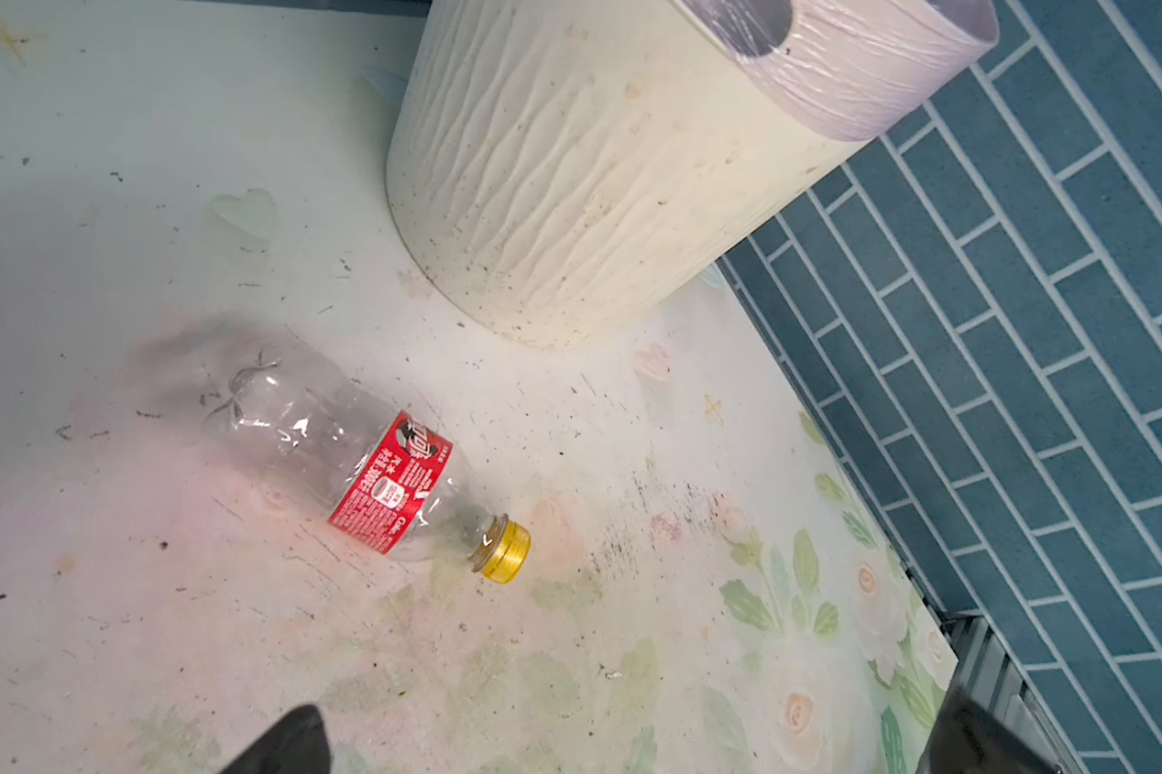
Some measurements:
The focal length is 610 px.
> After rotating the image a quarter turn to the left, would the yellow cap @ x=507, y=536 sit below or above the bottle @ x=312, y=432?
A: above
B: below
A
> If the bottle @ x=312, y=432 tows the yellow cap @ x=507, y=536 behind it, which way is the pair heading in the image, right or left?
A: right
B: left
B
